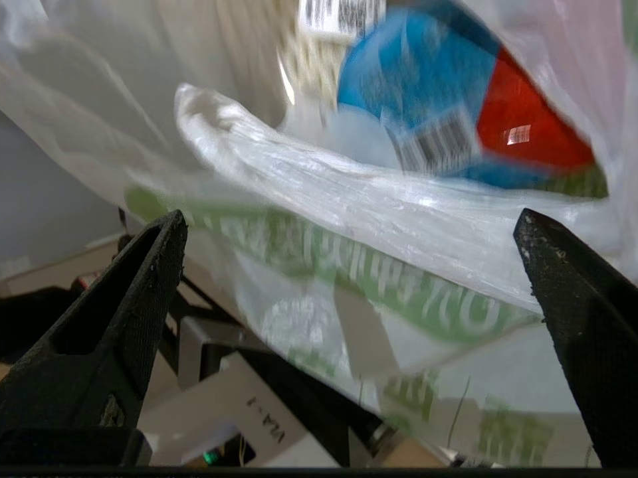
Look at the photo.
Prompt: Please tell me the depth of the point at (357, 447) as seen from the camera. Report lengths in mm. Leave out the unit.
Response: 448

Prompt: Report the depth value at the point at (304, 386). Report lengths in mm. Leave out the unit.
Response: 494

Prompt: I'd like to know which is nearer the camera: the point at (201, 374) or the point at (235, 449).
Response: point at (235, 449)

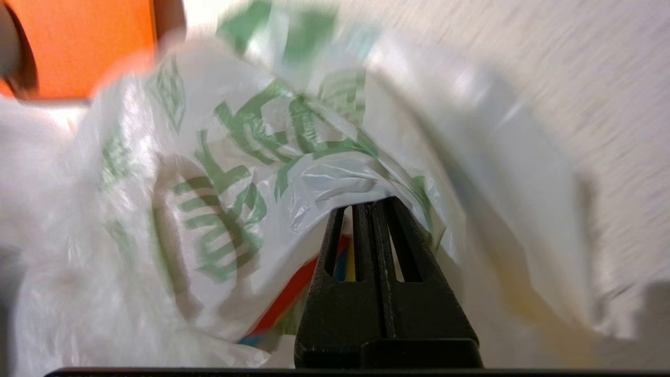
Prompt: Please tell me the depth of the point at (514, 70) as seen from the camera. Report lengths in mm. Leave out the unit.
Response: 189

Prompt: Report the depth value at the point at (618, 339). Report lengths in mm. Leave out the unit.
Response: 201

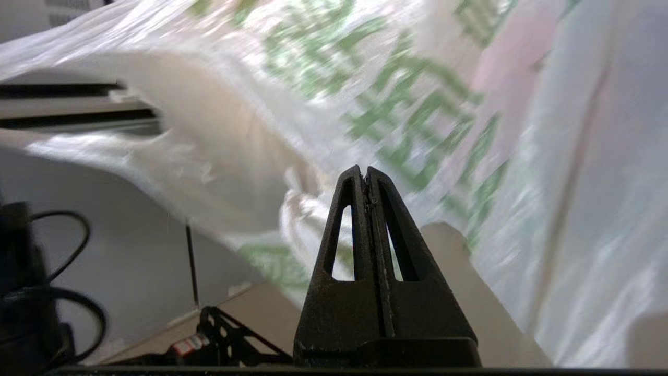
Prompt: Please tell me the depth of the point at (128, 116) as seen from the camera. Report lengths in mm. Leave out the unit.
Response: 808

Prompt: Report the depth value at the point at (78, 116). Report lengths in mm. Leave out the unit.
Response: 754

